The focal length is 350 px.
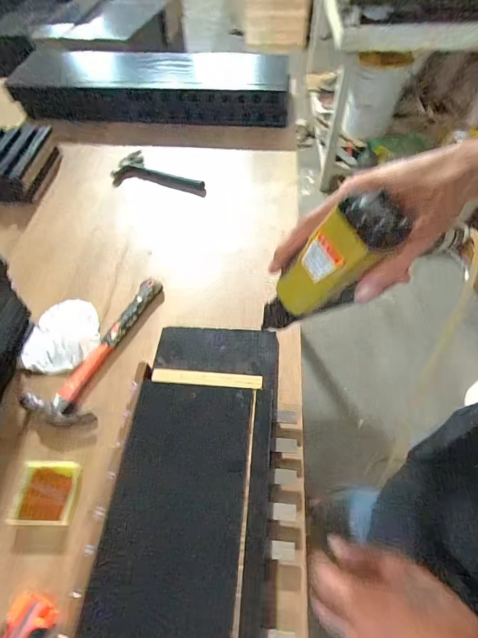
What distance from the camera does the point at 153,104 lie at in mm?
856

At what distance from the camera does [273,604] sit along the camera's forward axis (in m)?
0.357

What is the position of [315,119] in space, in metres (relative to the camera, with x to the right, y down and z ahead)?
(0.539, -1.399, 2.448)

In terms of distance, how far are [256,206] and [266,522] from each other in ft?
1.847

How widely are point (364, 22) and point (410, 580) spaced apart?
203.2 cm

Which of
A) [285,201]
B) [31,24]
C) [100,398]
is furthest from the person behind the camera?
[31,24]

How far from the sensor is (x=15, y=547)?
405 millimetres

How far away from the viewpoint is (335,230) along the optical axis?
0.228 meters

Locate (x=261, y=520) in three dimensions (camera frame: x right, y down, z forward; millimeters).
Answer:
(24, 224, 389)

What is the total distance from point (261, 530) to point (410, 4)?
214.5cm

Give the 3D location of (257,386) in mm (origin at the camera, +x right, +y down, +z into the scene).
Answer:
(25, 89, 462)

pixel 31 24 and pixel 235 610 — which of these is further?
pixel 31 24

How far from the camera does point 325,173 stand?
7.391 ft

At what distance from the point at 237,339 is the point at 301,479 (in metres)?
0.211

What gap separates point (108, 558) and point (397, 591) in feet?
0.923

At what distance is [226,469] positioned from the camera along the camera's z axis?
419 millimetres

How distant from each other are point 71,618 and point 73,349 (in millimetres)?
318

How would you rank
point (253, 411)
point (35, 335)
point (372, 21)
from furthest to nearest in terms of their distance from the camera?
point (372, 21) → point (35, 335) → point (253, 411)

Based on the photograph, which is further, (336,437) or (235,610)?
(336,437)

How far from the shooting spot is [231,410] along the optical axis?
0.451 metres

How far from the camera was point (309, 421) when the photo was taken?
1406mm

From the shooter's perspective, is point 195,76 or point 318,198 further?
point 318,198

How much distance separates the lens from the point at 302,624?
1.166 ft
